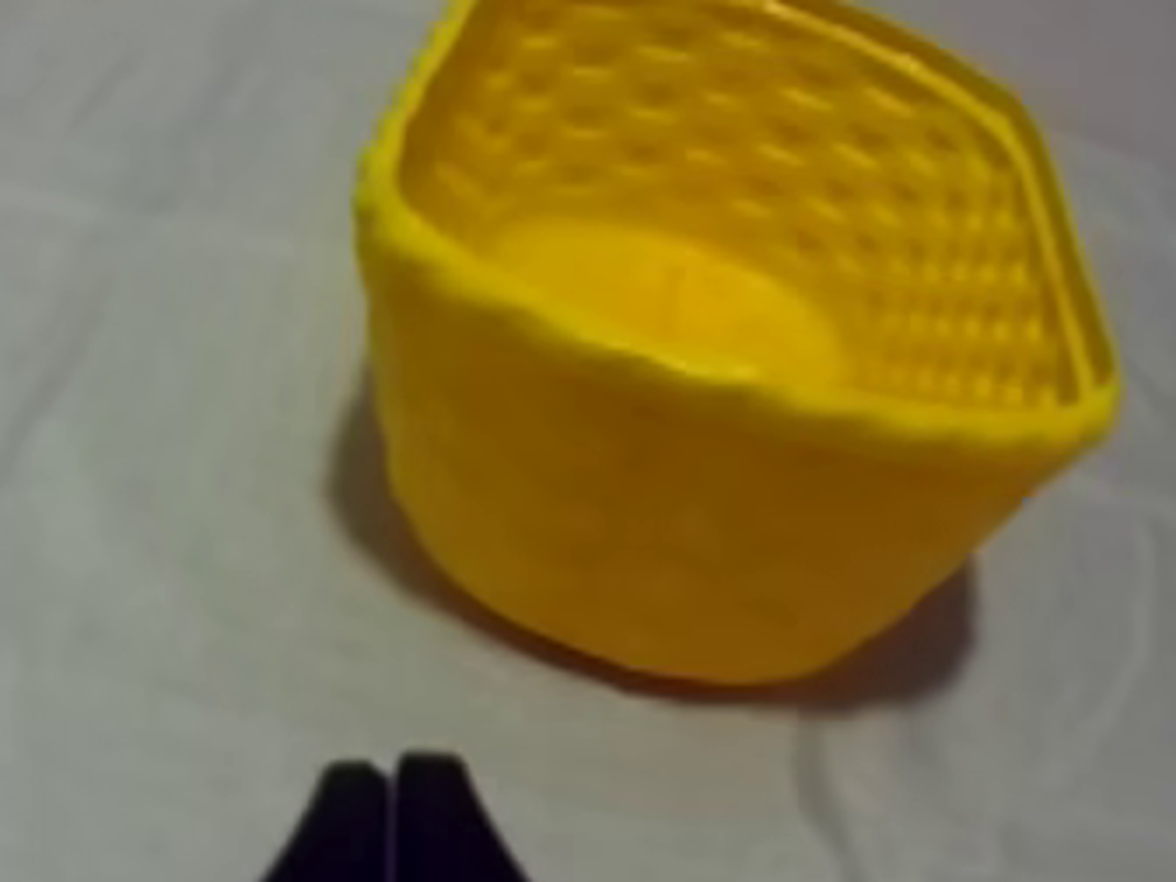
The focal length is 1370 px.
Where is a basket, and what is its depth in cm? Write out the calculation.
Location: (631, 491)
Edges: (362, 154), (1032, 489)
Apparent span = sqrt((1032 - 362)**2 + (489 - 154)**2) = 749 px
Physical span ~ 16.2 cm
Depth = focal length * physical span / apparent span = 1370 * 16.2 / 749 = 29.6 cm
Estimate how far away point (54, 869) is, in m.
0.271
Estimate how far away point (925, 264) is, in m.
0.409
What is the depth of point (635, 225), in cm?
45.9
